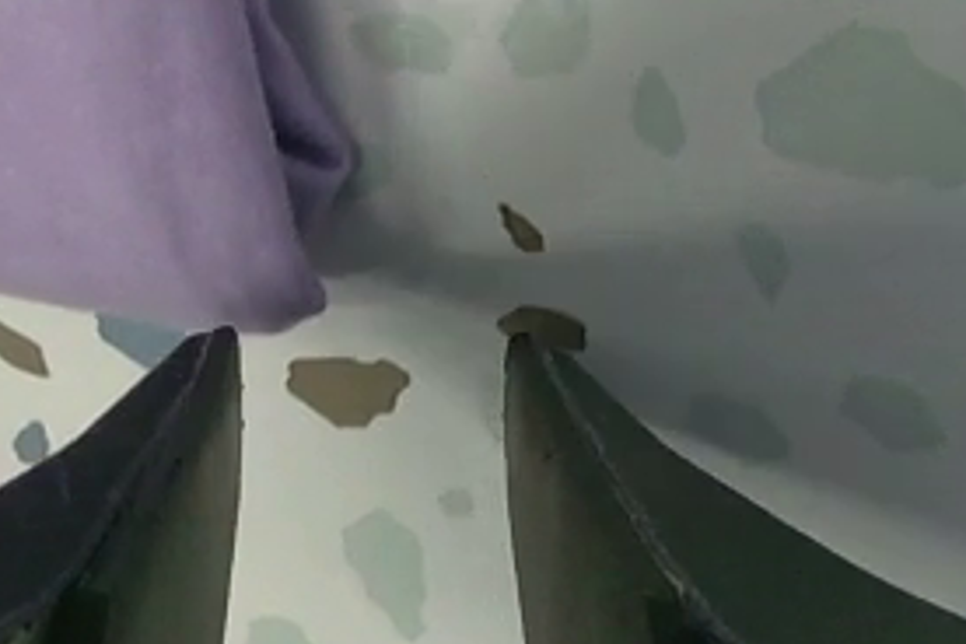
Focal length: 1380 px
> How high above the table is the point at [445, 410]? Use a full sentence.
Measured up from the table, the point at [445, 410] is at 0.0 cm.
